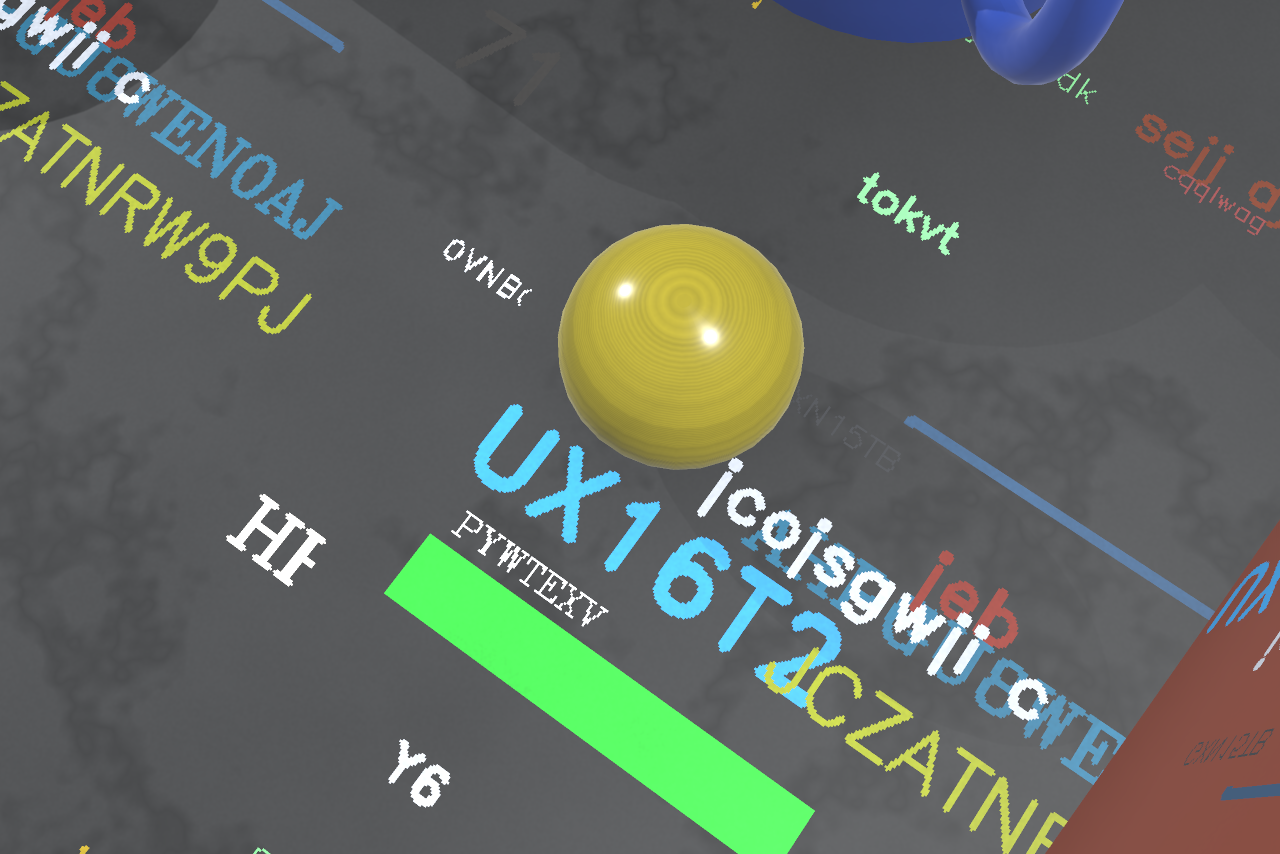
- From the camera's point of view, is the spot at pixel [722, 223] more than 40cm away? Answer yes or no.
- no
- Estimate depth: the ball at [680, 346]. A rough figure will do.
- about 20cm
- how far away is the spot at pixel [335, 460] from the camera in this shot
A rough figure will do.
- about 24cm
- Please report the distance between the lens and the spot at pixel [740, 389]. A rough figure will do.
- about 21cm
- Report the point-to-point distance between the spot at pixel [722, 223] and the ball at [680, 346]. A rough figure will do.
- about 6cm
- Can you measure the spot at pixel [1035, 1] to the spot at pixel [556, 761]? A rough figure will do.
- about 17cm
